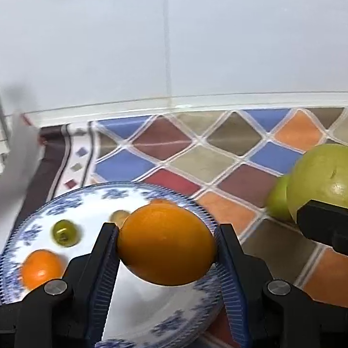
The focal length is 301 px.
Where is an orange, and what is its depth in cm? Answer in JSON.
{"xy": [166, 245], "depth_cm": 10.6}
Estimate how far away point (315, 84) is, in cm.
45.3
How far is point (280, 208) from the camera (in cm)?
28.5
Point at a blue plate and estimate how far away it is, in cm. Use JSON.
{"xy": [170, 341], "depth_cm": 18.7}
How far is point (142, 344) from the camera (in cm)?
18.8
